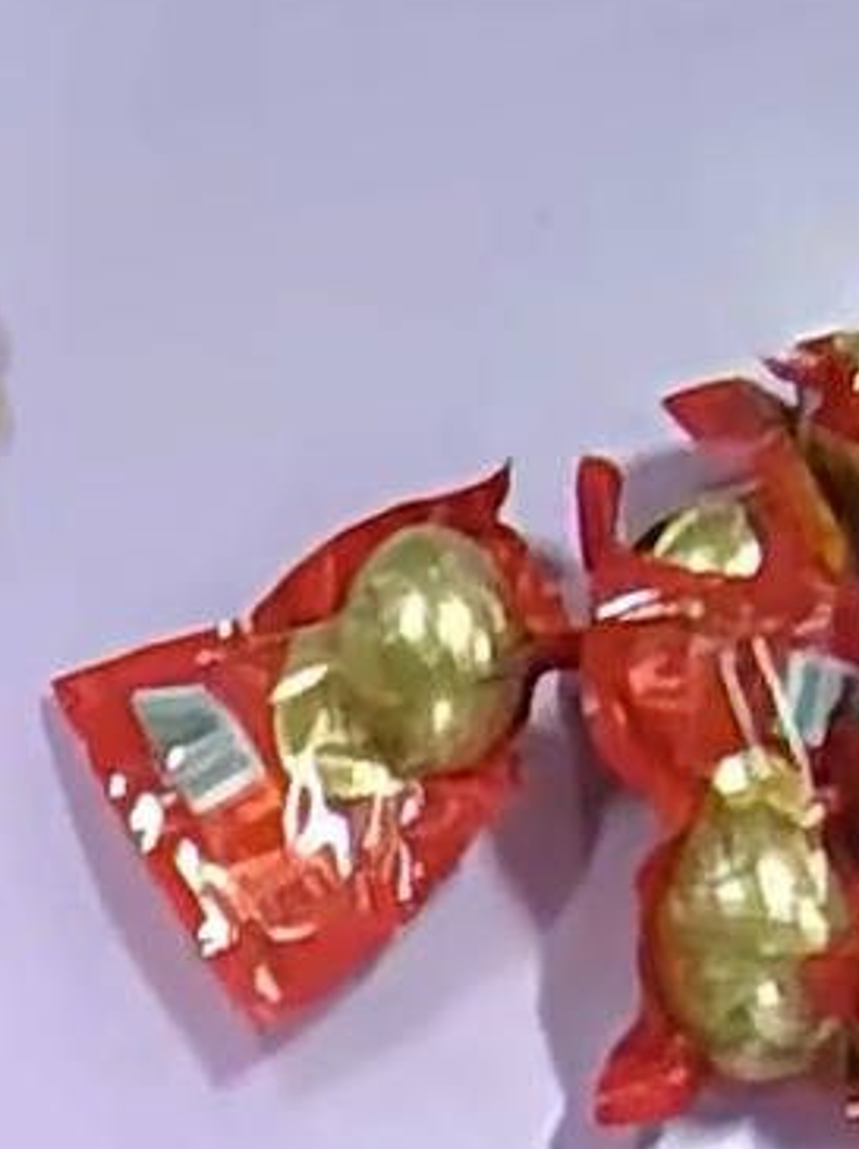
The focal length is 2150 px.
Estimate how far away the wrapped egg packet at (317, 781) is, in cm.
48.5
